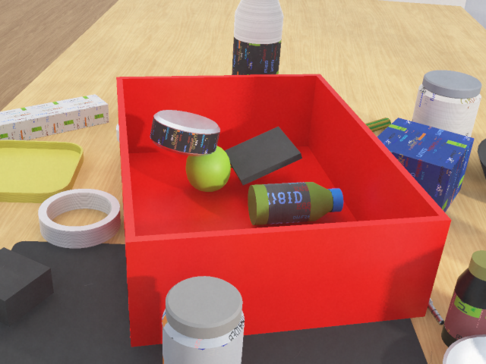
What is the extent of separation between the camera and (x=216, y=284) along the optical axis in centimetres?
48.1

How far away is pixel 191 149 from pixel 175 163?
156 mm

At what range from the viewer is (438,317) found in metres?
0.613

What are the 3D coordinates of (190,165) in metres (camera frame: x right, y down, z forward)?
(-0.069, -0.021, 0.781)

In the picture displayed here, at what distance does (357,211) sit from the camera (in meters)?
0.765

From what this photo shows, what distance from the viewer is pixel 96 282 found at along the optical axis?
2.097ft

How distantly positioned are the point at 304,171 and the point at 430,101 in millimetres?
203

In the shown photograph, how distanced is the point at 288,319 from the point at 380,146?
235 mm

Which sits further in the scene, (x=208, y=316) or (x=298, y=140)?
(x=298, y=140)

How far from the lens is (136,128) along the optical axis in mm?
877

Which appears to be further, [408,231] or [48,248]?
[48,248]

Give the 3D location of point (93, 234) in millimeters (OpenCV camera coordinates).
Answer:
(-172, 60, 687)

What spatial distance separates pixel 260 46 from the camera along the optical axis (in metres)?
0.921

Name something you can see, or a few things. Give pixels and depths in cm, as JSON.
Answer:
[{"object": "tile", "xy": [262, 155], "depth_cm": 79.4}]

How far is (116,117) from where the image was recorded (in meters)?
1.014

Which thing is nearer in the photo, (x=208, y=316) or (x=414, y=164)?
(x=208, y=316)

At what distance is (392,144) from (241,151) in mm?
201

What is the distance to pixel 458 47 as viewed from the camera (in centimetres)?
150.2
